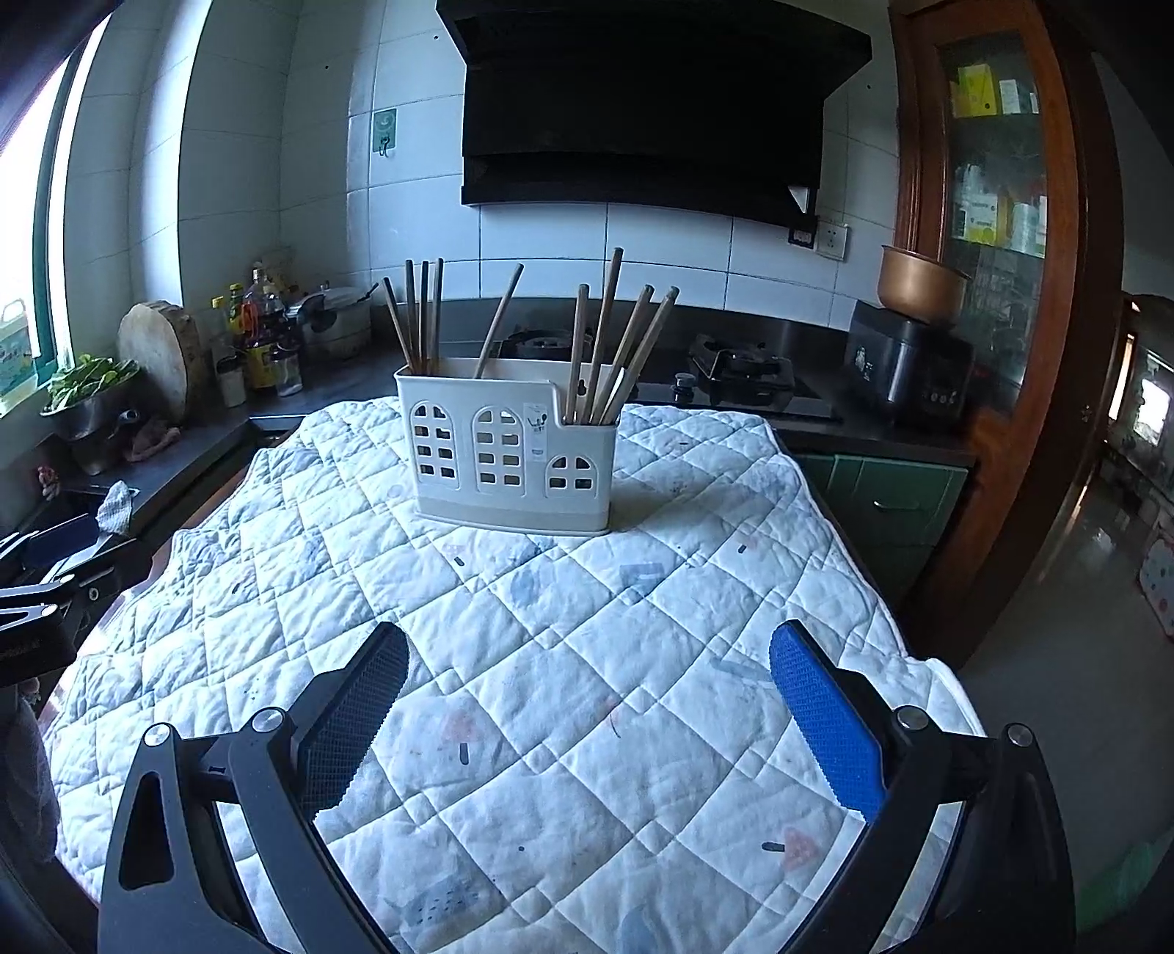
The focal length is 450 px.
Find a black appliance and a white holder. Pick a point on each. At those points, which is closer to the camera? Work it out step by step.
Black appliance: at (910, 369), depth ≈ 71.9 cm
White holder: at (495, 455), depth ≈ 37.9 cm
Depths: 37.9 < 71.9
Closer to the camera: white holder
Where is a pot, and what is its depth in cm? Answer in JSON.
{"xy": [915, 286], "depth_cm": 67.7}
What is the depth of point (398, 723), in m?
0.239
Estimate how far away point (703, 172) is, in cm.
86.4
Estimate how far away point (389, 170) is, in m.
0.901
